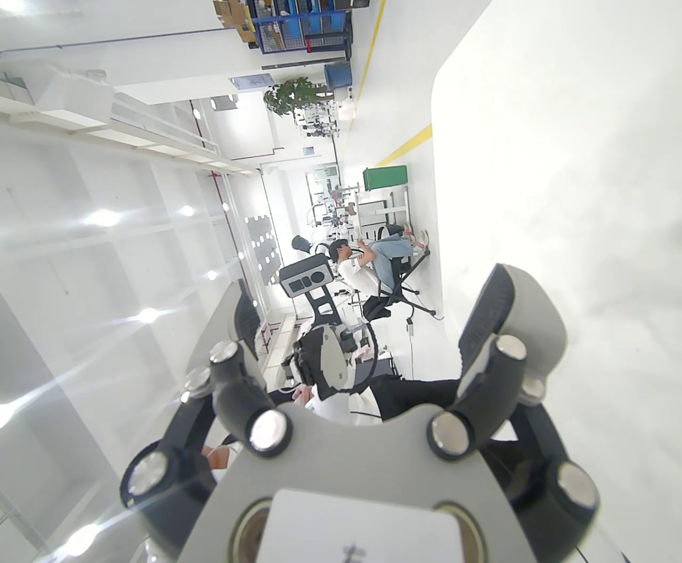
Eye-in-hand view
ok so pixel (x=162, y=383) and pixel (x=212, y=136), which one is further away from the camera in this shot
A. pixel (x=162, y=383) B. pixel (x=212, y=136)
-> B
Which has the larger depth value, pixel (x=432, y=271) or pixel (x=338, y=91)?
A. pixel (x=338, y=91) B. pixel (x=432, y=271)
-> A
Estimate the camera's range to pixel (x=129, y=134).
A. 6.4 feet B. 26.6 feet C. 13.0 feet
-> C
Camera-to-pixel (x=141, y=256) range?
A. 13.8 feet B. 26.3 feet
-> A
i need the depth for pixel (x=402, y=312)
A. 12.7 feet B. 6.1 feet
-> A
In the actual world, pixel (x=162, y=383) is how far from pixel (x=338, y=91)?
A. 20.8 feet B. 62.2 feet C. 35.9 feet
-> A
